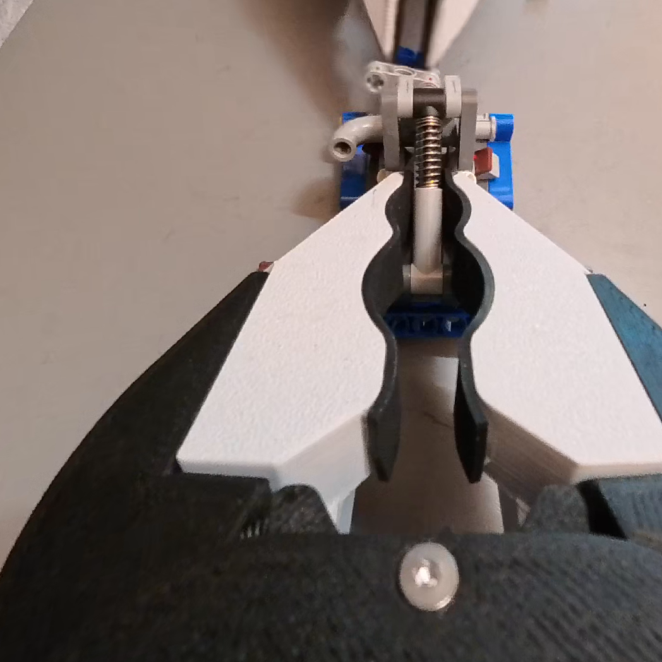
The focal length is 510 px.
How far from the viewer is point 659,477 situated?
0.201 ft

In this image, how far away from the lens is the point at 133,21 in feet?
0.633

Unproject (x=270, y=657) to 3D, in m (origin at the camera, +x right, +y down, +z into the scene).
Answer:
(-0.004, 0.027, 0.053)

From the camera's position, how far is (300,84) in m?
0.184

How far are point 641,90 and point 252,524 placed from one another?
0.691 ft

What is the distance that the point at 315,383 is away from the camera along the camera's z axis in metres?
0.079

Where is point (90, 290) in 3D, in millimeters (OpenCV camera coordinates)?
(-70, -15, 171)

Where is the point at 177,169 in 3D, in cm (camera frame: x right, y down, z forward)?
(-5.1, -5.7, 17.8)

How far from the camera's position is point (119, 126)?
0.599 ft

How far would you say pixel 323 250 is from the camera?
101mm

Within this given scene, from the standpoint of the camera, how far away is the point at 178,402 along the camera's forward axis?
80 millimetres

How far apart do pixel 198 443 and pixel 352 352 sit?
0.077 ft

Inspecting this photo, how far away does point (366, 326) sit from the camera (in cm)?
8.5

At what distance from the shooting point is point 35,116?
0.607ft

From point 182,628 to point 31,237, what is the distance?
0.504ft
